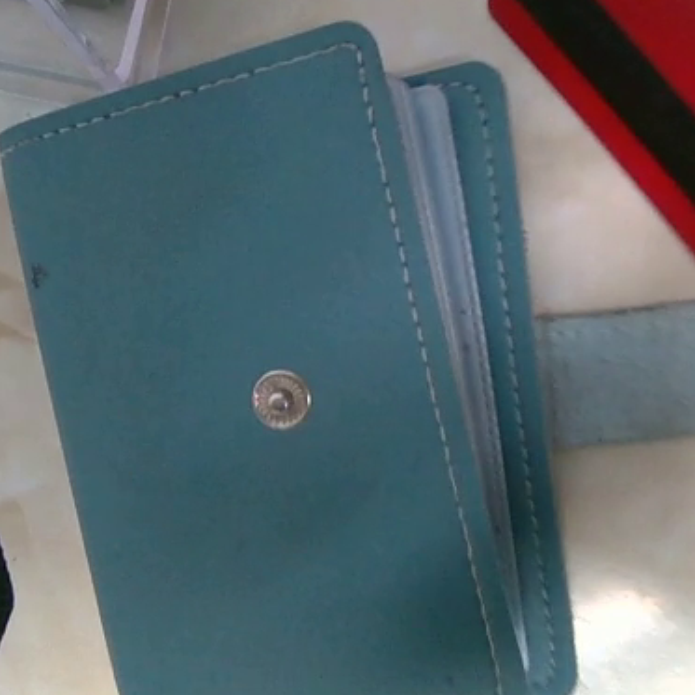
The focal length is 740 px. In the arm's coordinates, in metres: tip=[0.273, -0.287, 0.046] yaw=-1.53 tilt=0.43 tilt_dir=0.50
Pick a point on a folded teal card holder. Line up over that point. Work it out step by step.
Folded teal card holder: pixel (256, 412)
Going straight down, the gripper lands at: (382, 527)
Offset right in the image ≈ -0.020 m
Offset up in the image ≈ 0.017 m
Image right, in the arm's axes = (cos(yaw), sin(yaw)) = (cos(-1.53), sin(-1.53)) = (0.041, -0.999)
Image up, in the arm's axes = (-sin(yaw), cos(yaw)) = (0.999, 0.041)
Move = offset right × image right + offset up × image up = -0.020 × (0.041, -0.999) + 0.017 × (0.999, 0.041) = (0.016, 0.021) m
Goal = tip + move = (0.273, -0.287) + (0.016, 0.021) = (0.289, -0.266) m
Length of the move = √(0.016² + 0.021²) = 0.026 m
Lined up to begin with (within 0.02 m)? 0.026 ≥ 0.02, so no
